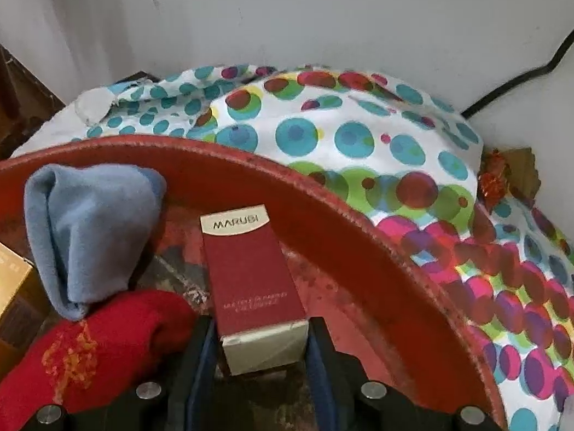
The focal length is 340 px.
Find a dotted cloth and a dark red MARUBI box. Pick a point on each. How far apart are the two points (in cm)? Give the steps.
Dotted cloth: pixel (371, 143), depth ≈ 19.0 cm
Dark red MARUBI box: pixel (251, 280), depth ≈ 12.0 cm
Gap across the image ≈ 10.1 cm
Depth gap = 19.0 - 12.0 = 7.0 cm
Distance = √(gap across the image² + depth gap²) = √(10.1² + 7.0²) = 12.3 cm
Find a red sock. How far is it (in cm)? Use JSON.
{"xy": [87, 351], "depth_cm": 8.7}
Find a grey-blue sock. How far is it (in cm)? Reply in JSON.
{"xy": [92, 236], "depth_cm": 10.3}
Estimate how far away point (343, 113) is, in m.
0.191
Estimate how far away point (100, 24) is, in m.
0.527
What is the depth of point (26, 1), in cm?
72.5
